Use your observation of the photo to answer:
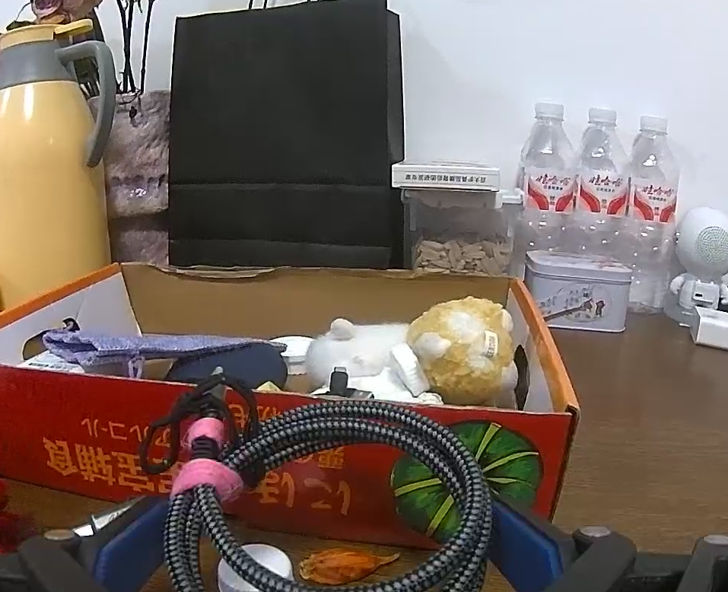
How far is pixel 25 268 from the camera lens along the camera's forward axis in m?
0.476

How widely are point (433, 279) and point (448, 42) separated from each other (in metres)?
0.355

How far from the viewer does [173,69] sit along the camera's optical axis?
1.915ft

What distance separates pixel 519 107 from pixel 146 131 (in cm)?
42.8

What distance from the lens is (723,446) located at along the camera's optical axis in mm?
307

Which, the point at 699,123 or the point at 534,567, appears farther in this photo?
the point at 699,123

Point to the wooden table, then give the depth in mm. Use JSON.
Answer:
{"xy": [713, 465], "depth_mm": 286}

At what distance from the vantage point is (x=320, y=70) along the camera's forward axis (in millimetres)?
549

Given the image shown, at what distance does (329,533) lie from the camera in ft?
0.744

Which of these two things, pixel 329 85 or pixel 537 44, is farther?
pixel 537 44

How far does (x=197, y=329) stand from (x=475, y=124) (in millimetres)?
397

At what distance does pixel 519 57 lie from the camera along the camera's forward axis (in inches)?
23.96

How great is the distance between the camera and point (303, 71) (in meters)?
0.555

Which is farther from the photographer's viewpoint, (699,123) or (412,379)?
(699,123)

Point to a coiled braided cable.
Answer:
(332,518)

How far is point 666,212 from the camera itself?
56.5cm

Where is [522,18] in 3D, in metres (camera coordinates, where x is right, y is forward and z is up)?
(0.187, 0.595, 0.329)

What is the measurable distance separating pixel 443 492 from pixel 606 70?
0.572 metres

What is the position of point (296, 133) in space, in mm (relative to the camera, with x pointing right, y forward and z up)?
(-68, 570, 169)
